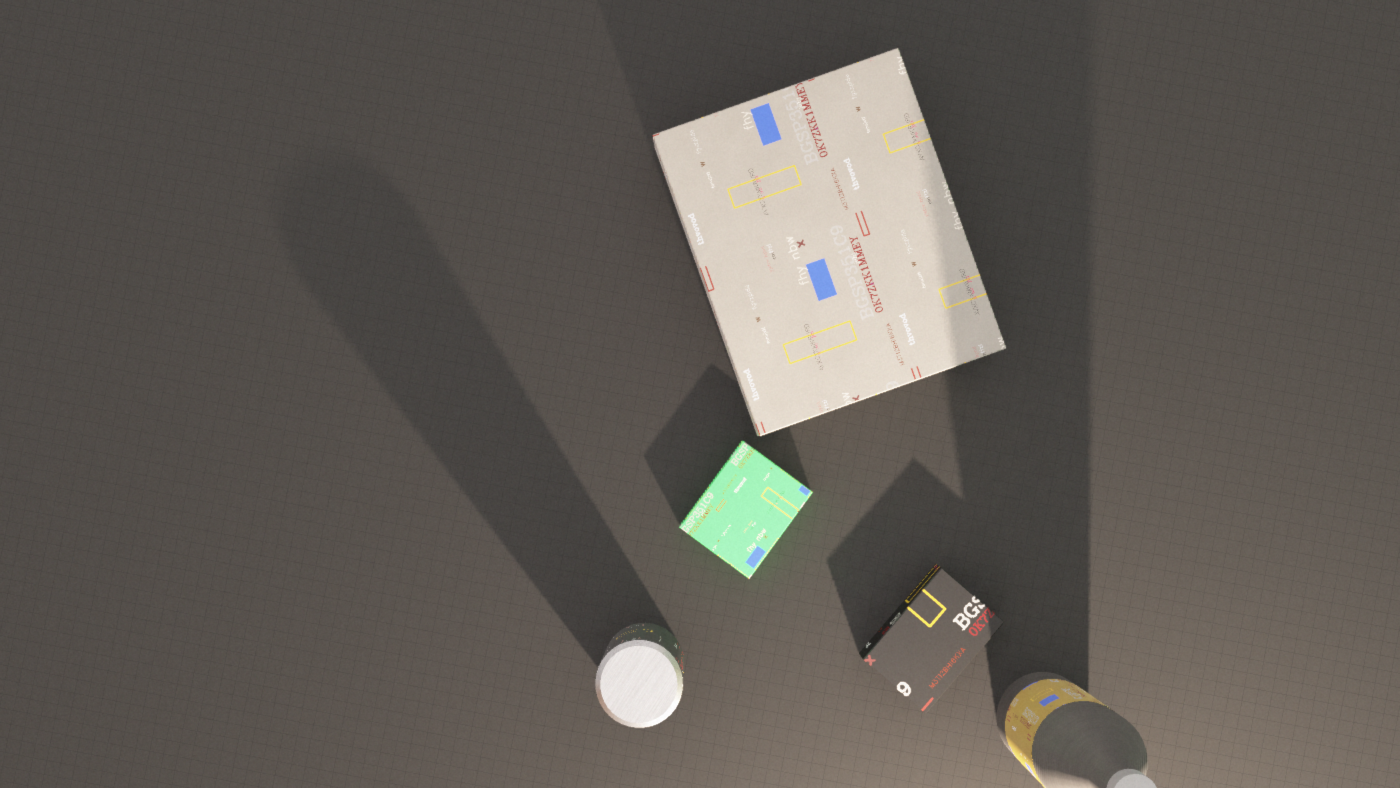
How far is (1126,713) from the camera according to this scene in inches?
55.34

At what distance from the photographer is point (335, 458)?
4.626 feet

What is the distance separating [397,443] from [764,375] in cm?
31.2

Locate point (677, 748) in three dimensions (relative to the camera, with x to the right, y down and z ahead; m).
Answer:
(-0.019, 0.292, 1.405)

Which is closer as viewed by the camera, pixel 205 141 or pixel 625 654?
pixel 625 654

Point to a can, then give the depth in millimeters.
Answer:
[641, 675], 1285 millimeters

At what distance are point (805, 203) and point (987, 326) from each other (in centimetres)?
17.4

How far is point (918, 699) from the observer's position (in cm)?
136.8

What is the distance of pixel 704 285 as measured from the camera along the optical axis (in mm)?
1392

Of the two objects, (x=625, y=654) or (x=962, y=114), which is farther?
(x=962, y=114)

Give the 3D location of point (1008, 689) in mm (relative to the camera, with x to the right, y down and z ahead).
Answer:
(253, 242, 1400)

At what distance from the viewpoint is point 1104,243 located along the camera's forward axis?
1.413 m

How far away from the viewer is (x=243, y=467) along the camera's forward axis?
141.0 centimetres

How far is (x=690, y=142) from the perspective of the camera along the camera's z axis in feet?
4.436

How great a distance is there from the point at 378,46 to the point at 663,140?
0.262 metres

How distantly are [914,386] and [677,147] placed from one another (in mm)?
278

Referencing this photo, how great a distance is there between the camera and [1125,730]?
1.205 meters

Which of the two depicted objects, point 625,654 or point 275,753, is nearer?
point 625,654
